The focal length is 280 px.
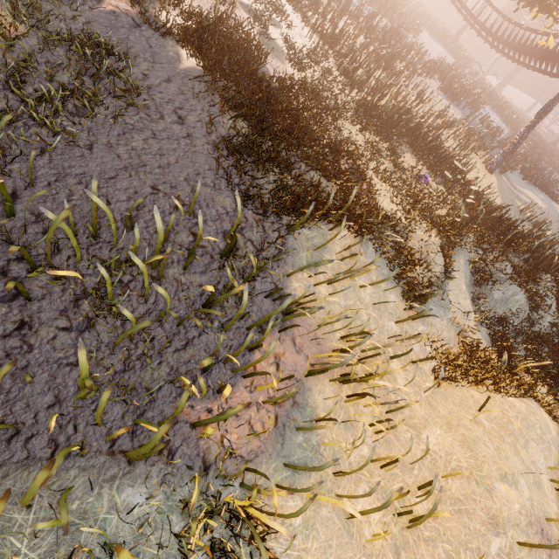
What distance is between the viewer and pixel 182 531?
10.0 ft

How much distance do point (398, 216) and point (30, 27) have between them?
10.6 m

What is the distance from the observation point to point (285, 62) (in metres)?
11.4

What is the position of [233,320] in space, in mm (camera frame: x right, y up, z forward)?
(-686, -607, 4180)

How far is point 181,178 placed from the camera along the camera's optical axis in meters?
5.64

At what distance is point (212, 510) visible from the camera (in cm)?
329

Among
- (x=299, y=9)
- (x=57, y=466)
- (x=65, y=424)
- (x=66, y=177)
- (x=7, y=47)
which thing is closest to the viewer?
(x=57, y=466)

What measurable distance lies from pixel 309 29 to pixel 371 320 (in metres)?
16.1

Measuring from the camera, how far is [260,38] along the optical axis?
11.2 meters

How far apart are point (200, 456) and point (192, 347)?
140 cm

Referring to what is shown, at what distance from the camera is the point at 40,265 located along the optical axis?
363 cm

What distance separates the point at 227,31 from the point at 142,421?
1155 cm

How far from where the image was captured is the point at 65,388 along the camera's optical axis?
10.4ft

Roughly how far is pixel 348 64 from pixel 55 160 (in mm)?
14110

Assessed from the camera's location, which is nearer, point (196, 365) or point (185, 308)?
point (196, 365)

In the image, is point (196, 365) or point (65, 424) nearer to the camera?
point (65, 424)

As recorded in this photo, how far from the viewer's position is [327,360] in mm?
6066

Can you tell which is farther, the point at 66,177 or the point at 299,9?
the point at 299,9

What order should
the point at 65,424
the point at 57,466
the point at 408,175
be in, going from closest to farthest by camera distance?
the point at 57,466
the point at 65,424
the point at 408,175

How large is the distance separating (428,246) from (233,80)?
845 cm

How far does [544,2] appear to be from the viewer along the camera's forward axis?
1487 centimetres

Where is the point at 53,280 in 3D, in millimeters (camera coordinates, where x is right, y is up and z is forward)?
(-2796, -16, 3461)

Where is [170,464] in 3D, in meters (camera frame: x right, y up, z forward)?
(-1.29, -2.19, 3.32)
